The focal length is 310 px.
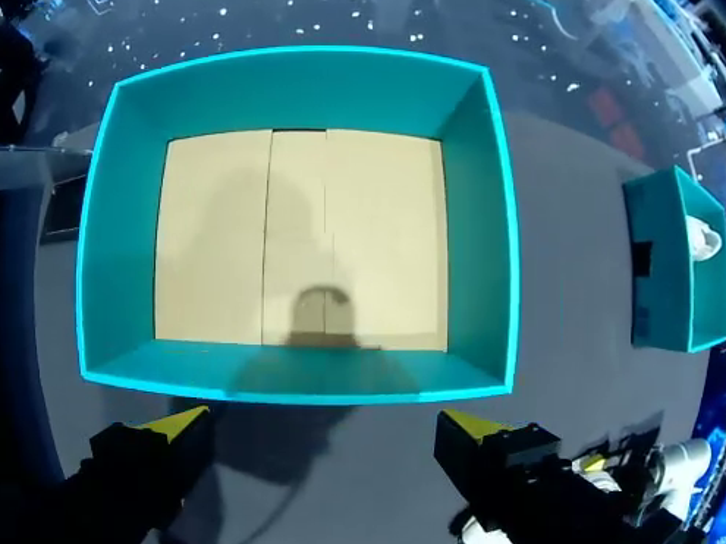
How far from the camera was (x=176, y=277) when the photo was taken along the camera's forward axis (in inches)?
12.65

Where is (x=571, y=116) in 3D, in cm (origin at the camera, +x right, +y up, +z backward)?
(37.7, 28.8, -41.3)

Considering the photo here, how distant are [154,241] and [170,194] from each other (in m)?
0.062

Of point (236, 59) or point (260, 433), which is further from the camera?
point (260, 433)

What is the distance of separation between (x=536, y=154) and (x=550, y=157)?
32mm

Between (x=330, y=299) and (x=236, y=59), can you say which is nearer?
(x=236, y=59)

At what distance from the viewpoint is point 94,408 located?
0.293 m

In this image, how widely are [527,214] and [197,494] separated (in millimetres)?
605

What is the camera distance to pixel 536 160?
1.288 ft

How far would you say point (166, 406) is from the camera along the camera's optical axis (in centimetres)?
31.1

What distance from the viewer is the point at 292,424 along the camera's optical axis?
1.081ft

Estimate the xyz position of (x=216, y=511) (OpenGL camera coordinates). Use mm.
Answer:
(-203, -335, -305)

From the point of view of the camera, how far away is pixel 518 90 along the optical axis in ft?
1.316

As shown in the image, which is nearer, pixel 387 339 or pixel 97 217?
pixel 97 217

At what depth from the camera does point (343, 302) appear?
34.2 centimetres

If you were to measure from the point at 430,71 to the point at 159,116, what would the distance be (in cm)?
29.8

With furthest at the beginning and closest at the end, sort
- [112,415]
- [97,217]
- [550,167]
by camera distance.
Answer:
[550,167] → [112,415] → [97,217]

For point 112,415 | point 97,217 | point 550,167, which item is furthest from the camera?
point 550,167

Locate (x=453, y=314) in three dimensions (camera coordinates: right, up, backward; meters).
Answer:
(0.103, -0.046, -0.339)

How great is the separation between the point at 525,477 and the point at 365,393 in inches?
6.33

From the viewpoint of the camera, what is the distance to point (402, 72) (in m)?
0.253

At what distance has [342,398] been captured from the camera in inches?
7.97

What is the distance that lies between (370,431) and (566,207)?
42.6cm
